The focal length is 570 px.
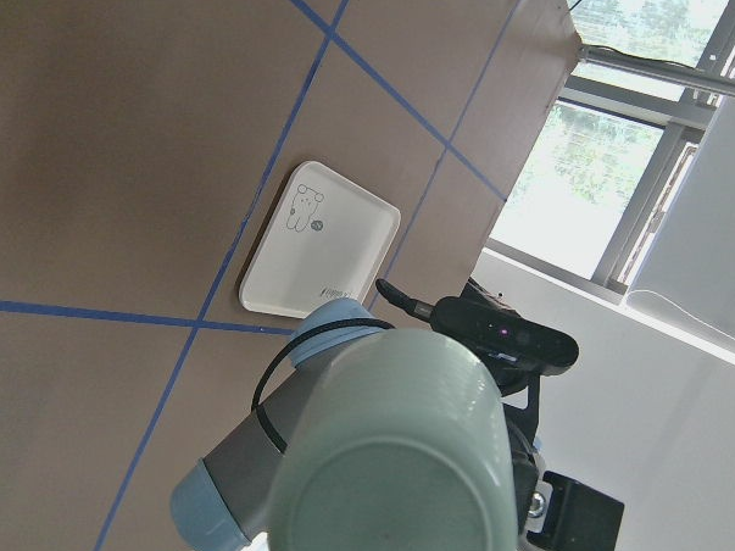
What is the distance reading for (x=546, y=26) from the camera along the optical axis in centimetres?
113.6

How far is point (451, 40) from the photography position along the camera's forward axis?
2.928ft

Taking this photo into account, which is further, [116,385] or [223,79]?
[116,385]

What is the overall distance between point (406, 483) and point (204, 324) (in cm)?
62.6

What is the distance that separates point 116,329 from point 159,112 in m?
0.24

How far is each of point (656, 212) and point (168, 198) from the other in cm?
230.0

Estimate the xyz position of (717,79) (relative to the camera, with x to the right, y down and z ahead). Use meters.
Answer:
(0.716, -0.401, 1.150)

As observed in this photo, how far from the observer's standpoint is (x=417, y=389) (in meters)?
0.16

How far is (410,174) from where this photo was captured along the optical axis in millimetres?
972

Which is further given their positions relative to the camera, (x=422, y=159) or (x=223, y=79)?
(x=422, y=159)

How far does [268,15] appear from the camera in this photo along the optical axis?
23.82 inches

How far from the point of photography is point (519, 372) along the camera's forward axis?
14.24 inches

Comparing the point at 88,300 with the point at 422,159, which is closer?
the point at 88,300

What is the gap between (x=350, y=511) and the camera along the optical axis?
15.2cm

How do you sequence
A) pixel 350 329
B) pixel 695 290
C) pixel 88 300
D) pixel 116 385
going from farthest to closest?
pixel 695 290, pixel 116 385, pixel 88 300, pixel 350 329

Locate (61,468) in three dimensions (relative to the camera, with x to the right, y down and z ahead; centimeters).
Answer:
(-35.1, 22.2, 65.0)

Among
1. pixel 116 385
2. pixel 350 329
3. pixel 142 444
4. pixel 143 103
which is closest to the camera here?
pixel 350 329

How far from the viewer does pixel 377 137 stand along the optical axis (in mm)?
850

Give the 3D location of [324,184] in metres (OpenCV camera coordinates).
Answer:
(-0.060, -0.128, 0.798)

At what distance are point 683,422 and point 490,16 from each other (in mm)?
1659

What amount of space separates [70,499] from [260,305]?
32.9 cm

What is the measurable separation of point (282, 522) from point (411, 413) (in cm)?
5.6

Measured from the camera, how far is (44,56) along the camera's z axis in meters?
0.45
